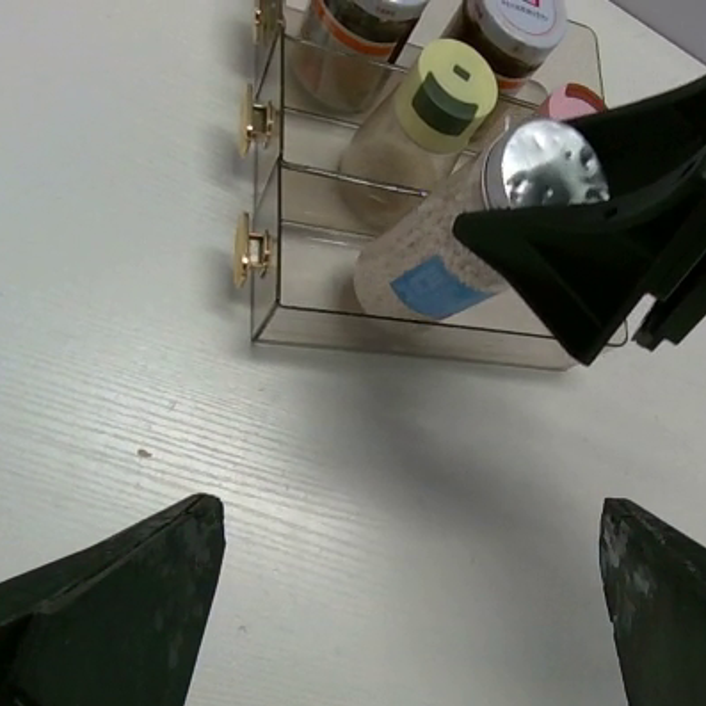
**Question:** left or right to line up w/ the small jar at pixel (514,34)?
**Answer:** I'd say right.

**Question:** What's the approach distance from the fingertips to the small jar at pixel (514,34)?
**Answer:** About 351 millimeters along the axis.

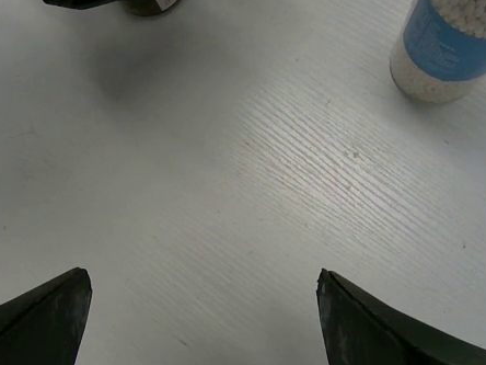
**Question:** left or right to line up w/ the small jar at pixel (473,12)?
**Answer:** I'd say right.

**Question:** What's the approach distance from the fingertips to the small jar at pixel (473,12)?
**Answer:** About 108 millimeters along the axis.

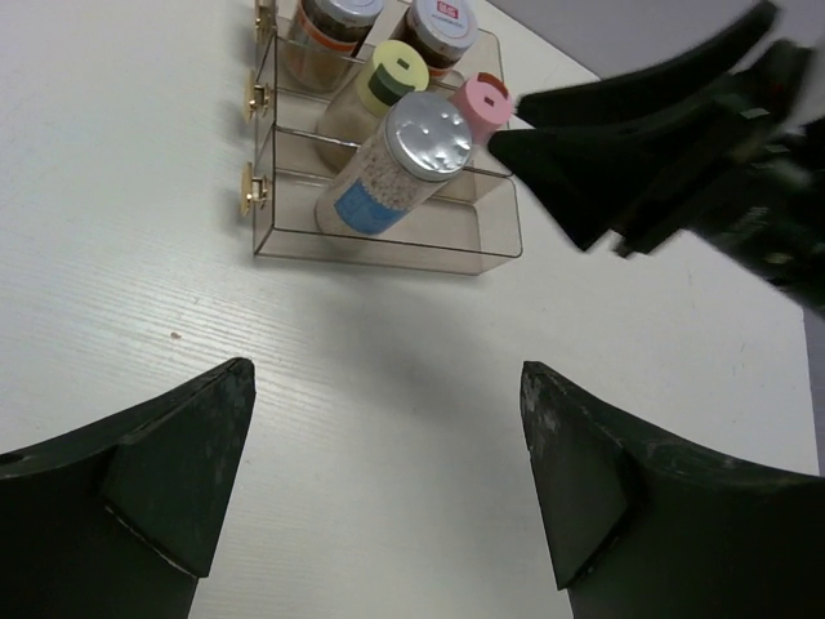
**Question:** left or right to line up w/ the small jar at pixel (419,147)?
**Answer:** I'd say right.

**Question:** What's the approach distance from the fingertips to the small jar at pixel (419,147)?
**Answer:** About 193 millimeters along the axis.

